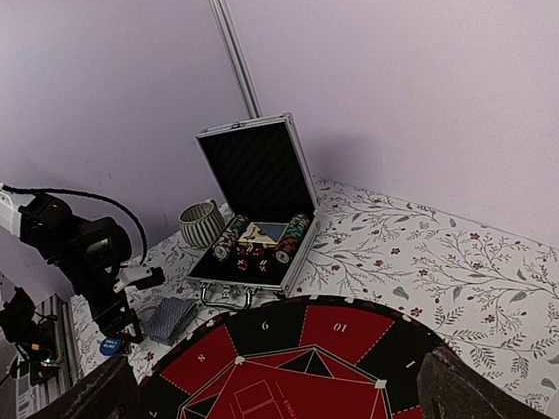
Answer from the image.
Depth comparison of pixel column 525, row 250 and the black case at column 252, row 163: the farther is the black case at column 252, row 163.
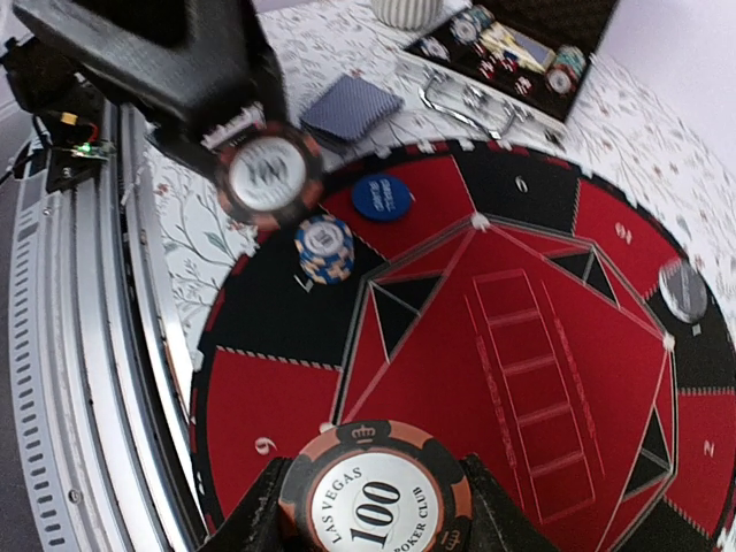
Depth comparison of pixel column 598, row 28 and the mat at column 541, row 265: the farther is pixel column 598, row 28.
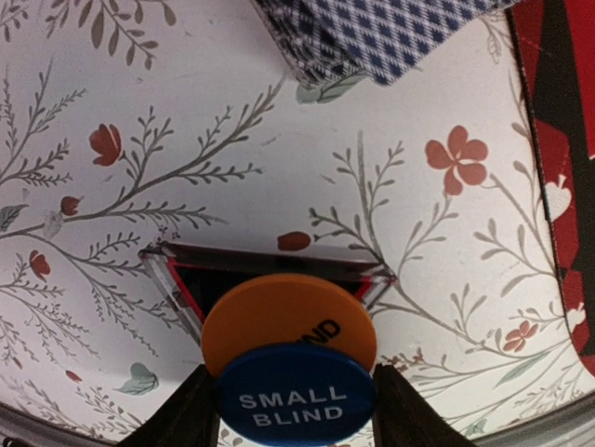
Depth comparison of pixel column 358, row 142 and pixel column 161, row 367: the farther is pixel column 161, row 367.
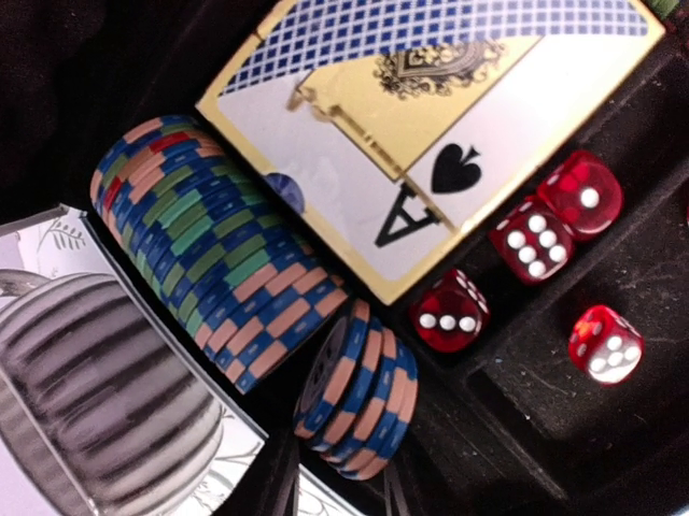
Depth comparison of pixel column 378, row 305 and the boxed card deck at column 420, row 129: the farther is pixel column 378, row 305.
